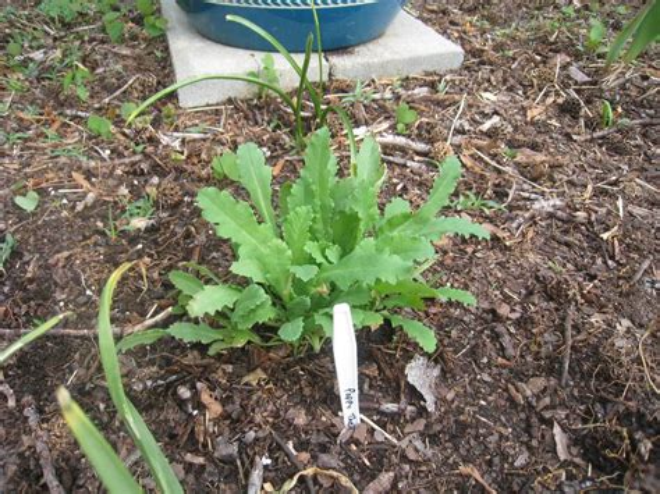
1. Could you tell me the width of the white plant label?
The white plant label has a width of 1.7 cm.
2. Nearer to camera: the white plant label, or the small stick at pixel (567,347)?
Out of the white plant label and the small stick at pixel (567,347), closest to the camera is the white plant label.
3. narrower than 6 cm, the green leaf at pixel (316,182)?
yes
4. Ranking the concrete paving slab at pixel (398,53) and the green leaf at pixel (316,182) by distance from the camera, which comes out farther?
Comparing the green leaf at pixel (316,182) and the concrete paving slab at pixel (398,53), the more distant object is the concrete paving slab.
